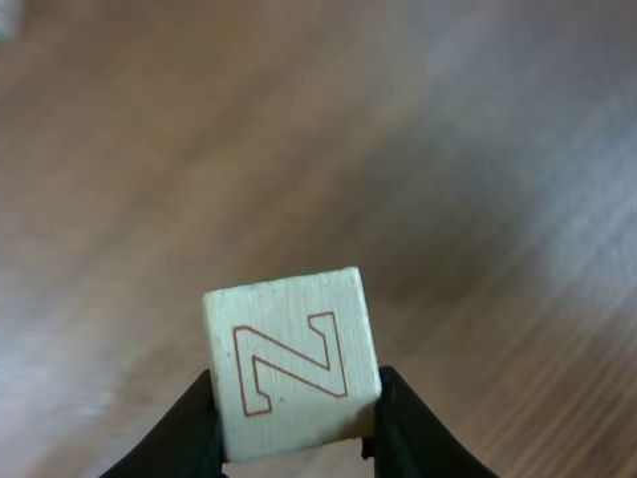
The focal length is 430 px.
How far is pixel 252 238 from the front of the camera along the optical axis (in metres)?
0.186

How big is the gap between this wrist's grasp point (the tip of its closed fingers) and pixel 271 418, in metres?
0.019

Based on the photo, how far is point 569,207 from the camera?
0.222 metres

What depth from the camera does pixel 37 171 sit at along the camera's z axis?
6.50 inches

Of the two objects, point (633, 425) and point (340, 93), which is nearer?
point (340, 93)

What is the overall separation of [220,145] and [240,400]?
0.417ft

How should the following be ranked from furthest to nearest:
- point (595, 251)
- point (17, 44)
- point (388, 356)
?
point (595, 251)
point (388, 356)
point (17, 44)

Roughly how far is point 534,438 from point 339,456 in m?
0.106

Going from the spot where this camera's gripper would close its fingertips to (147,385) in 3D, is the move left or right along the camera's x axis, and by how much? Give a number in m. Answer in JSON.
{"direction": "left", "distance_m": 0.068}

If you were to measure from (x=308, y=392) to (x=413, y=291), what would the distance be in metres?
0.135

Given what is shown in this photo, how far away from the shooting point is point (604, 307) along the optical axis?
232 millimetres

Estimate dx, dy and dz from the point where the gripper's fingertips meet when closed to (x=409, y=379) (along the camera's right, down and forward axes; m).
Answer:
(0.048, 0.033, 0.113)

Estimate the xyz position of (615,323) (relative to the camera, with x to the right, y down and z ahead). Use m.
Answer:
(0.158, 0.045, 0.234)

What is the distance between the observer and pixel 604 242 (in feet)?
0.750

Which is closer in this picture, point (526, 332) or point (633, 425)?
point (526, 332)

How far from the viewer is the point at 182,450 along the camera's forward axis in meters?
0.062

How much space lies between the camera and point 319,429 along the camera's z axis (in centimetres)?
7.8

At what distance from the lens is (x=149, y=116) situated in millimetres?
173

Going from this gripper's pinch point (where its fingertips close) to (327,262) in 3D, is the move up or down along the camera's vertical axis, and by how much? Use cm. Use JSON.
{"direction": "up", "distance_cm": 2.3}

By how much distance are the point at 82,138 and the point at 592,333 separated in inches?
10.37

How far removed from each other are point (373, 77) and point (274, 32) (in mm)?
48

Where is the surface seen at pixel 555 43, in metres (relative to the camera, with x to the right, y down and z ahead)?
(0.116, -0.096, 0.214)

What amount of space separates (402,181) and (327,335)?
0.133 metres

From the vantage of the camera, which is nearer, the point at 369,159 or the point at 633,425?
the point at 369,159

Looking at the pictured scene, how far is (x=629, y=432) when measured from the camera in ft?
0.793

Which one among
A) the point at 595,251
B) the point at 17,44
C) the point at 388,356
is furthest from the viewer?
the point at 595,251

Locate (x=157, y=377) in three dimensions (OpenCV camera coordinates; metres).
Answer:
(-0.069, 0.059, 0.181)
